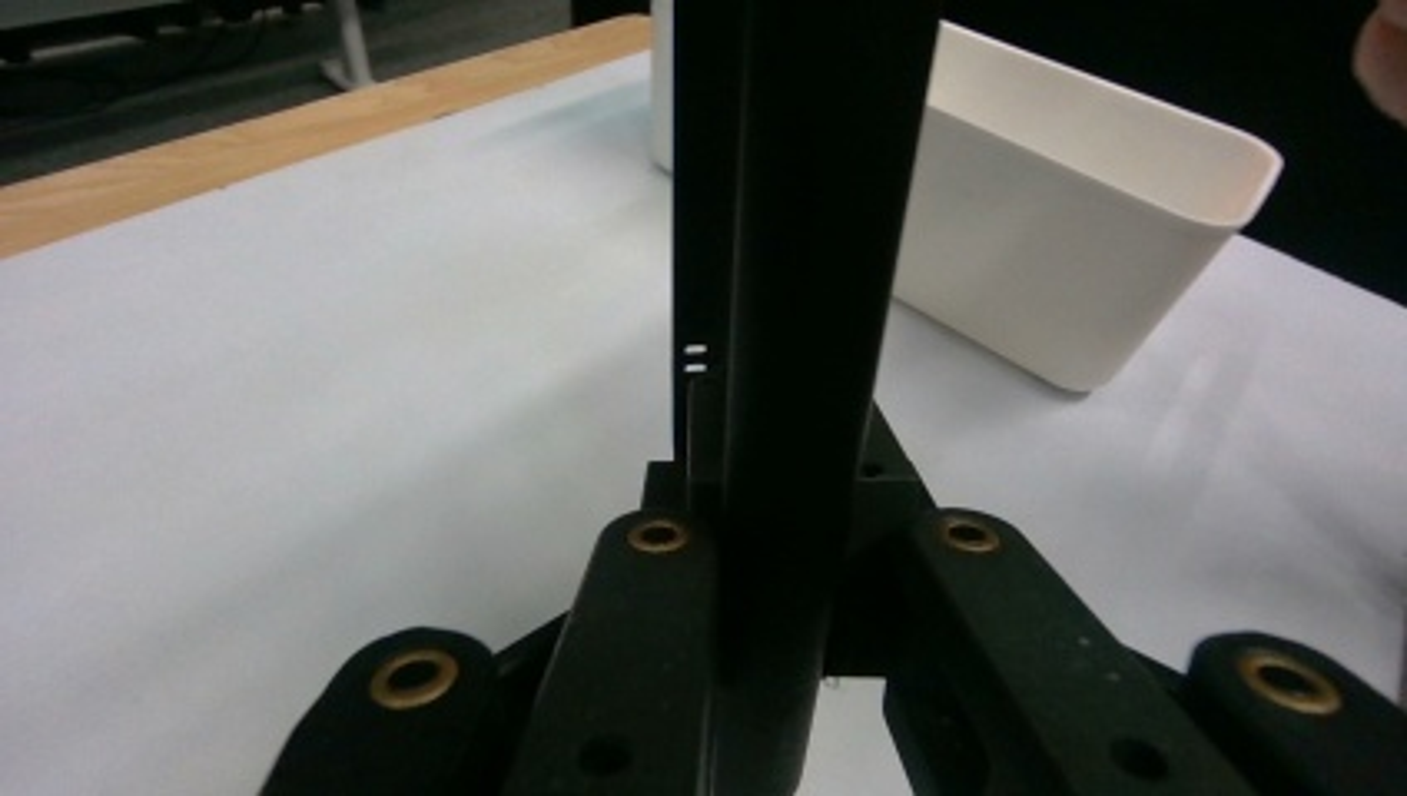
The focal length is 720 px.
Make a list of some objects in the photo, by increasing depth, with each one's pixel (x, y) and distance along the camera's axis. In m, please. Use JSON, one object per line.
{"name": "white plastic bin", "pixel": [1060, 213], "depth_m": 0.273}
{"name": "white plastic bin", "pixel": [665, 144], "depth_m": 0.390}

